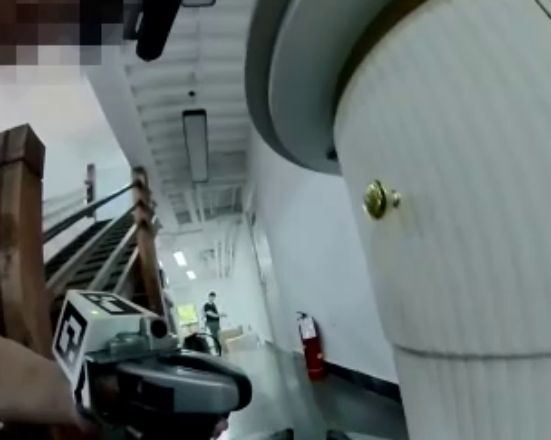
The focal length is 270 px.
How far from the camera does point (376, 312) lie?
107.5cm

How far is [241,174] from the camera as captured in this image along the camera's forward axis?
3.765 metres

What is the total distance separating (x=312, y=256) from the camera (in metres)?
1.754

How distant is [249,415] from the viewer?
127.8cm

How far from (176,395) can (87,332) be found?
101 mm

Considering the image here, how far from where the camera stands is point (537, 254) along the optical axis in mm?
100

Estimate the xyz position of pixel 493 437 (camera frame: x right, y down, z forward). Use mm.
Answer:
(135, 124, 100)

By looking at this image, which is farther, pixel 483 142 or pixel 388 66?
pixel 388 66

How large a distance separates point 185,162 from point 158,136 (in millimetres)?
593

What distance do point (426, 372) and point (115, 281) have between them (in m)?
2.314

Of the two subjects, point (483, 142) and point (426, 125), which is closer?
point (483, 142)

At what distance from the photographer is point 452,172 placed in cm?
14.7

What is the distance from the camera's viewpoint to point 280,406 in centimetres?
127.5

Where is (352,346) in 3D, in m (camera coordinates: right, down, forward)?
(0.401, 0.650, 1.280)

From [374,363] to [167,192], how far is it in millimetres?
3532

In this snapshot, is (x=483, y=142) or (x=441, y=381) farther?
(x=441, y=381)

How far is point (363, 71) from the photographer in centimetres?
22.4
